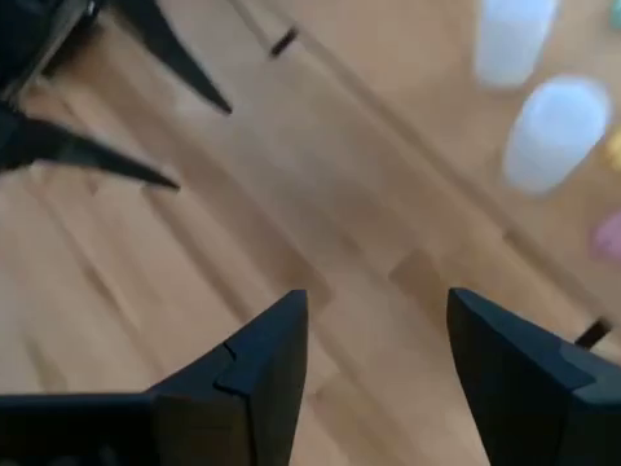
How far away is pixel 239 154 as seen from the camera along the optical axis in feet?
1.432

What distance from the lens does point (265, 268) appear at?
1.331ft

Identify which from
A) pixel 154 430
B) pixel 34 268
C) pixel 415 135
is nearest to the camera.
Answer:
pixel 154 430

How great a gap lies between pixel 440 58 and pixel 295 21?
0.098 m

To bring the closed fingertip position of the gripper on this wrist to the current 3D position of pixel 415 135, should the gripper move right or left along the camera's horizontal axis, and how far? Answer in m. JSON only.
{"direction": "right", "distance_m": 0.041}

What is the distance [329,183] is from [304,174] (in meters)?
0.027

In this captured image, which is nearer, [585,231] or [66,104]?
[585,231]

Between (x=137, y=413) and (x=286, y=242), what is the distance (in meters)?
0.368

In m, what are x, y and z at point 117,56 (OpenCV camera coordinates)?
(-0.224, -0.206, 0.507)

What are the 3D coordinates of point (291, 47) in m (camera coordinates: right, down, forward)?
(-0.019, -0.195, 0.443)

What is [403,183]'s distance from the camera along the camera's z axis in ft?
1.258

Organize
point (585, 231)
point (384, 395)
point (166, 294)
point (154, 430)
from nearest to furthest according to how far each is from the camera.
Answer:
point (154, 430) → point (585, 231) → point (384, 395) → point (166, 294)

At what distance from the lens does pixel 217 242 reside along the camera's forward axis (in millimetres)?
425

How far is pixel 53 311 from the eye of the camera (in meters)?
0.466

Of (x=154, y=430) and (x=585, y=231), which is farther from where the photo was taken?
(x=585, y=231)

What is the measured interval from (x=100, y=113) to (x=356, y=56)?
36.3 cm

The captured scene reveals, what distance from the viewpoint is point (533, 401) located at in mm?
64

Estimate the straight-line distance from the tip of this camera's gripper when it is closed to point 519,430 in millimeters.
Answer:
45

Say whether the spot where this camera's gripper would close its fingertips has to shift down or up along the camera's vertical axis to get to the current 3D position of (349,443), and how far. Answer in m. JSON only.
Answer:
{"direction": "down", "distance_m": 0.161}

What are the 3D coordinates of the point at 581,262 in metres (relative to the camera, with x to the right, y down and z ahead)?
(0.135, 0.015, 0.198)

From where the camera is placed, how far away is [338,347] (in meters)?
0.373

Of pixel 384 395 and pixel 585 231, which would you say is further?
pixel 384 395

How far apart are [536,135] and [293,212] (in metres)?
0.272

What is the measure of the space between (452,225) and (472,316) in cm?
29.4

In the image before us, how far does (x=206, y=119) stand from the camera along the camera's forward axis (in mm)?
456

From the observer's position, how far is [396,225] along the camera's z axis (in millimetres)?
378

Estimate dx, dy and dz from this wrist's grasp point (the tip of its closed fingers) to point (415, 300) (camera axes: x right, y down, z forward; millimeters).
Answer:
(73, 40, 253)
